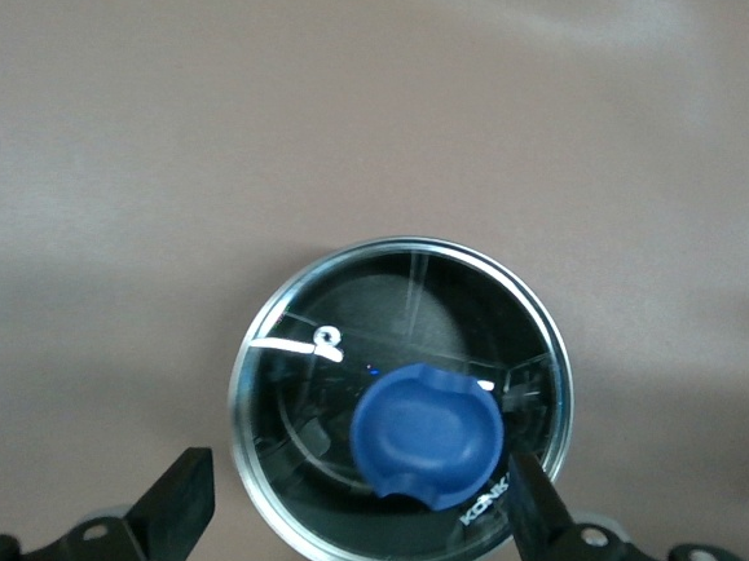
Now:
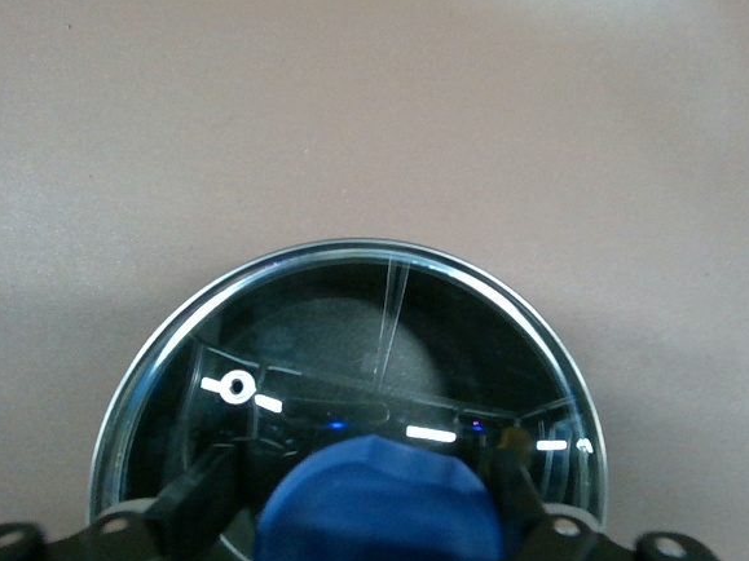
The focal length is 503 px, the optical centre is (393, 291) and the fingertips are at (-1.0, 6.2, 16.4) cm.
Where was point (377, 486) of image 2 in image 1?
[425, 393]
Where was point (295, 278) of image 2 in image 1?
[357, 263]
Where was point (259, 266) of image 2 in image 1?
[334, 258]
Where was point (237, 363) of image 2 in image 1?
[315, 326]
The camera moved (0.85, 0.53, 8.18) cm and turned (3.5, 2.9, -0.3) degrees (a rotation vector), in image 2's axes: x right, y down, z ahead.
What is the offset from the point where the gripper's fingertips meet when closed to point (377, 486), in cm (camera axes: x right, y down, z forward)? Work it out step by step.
Match in image 1: (425, 393)
Lens distortion: small
Corrected for the turn = (425, 393) rotated by (-3.5, -2.9, 0.3) degrees = (399, 425)
Disparity in y = 425 - 486 = -61 px
Pixels from centre = 425 - 291 = 134 px
Depth = (focal length · move down - pixels from centre · move ahead) / disparity = (503 · 0.53 - 134 · 8.18) / (-61) = (266.59 - 1096.12) / (-61) = -829.53 / (-61) = 13.6 cm
Right of the camera = (x - centre x) · depth / focal length = (377 - 393) · 13.6 / 503 = -0.4 cm
Down from the camera = (y - centre y) · depth / focal length = (486 - 291) · 13.6 / 503 = 5.3 cm
From the fingertips = (right, down, depth) - fingertips = (-0.4, 5.3, 13.6) - (-1.0, 6.2, 16.4) = (0.6, -0.9, -2.8) cm
Between the fingers? maybe
